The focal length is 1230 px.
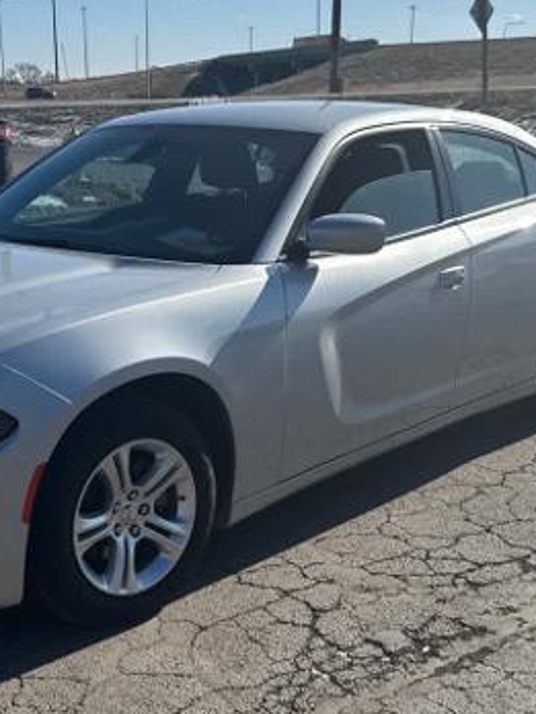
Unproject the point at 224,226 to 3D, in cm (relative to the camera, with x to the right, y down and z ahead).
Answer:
(-16, -48, 458)

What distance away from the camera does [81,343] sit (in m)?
3.64

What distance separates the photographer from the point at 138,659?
3682mm

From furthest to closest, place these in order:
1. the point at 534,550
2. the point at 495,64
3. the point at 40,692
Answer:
the point at 495,64
the point at 534,550
the point at 40,692

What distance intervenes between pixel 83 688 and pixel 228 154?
231cm

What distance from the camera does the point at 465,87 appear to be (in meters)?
50.5

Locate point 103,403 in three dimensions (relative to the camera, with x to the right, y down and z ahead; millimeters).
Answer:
(-493, 139, 3675)

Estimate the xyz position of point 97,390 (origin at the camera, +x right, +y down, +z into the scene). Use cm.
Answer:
(-50, 10, 361)

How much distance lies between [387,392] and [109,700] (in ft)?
6.10

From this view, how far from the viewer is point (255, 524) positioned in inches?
191

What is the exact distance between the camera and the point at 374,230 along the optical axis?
4366 mm

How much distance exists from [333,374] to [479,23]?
2010 cm

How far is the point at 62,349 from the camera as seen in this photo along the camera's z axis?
360 cm

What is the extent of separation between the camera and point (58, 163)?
5367mm

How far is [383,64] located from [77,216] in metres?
72.6

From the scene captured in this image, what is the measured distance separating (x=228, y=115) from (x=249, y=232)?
958 mm

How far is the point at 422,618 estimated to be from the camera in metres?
4.04

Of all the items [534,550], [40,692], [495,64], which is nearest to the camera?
[40,692]

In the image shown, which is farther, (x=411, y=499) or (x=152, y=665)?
(x=411, y=499)

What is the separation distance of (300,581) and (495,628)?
0.70m

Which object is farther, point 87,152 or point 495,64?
point 495,64

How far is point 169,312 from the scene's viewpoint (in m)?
3.92

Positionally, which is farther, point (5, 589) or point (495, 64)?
point (495, 64)
